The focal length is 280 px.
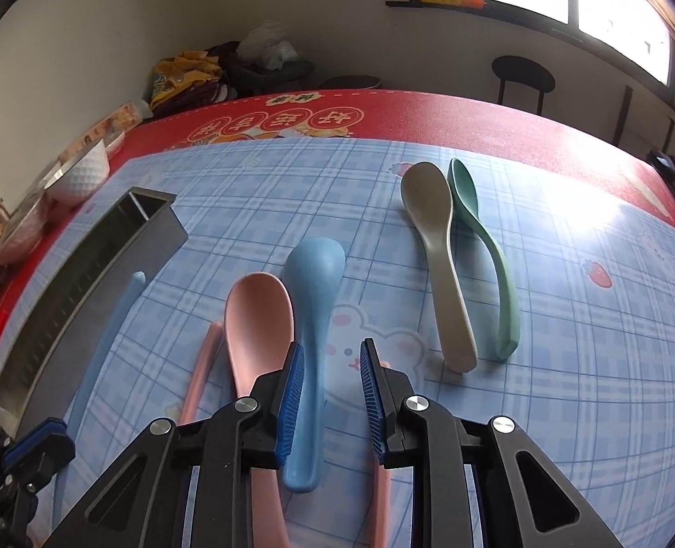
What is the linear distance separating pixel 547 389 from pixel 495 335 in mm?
44

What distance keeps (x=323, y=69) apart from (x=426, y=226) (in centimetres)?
113.7

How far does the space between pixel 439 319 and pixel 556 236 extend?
135 mm

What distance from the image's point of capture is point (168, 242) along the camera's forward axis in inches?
7.62

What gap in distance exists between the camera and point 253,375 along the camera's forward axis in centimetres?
12.7

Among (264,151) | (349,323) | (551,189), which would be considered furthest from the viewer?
(264,151)

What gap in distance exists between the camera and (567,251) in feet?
0.52

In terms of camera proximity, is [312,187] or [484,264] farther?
[312,187]

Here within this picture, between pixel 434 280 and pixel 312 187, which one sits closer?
pixel 434 280

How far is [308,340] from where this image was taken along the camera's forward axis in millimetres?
135

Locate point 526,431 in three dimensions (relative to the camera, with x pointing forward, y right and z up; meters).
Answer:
(0.099, 0.093, -0.075)

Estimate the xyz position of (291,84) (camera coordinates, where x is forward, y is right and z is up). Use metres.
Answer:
(0.892, -0.169, 0.719)

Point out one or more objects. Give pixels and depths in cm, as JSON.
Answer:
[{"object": "pink spoon", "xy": [257, 319], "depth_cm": 14.1}, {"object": "beige spoon", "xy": [435, 236], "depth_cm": 16.0}, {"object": "green spoon", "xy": [487, 240], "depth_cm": 14.9}, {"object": "blue spoon", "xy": [312, 300], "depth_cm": 14.3}]

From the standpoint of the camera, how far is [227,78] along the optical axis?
757mm

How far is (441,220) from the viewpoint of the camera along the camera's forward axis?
0.541ft

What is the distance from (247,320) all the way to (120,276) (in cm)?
11.1

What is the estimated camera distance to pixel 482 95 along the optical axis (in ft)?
2.72

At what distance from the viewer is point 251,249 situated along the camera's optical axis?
194 millimetres
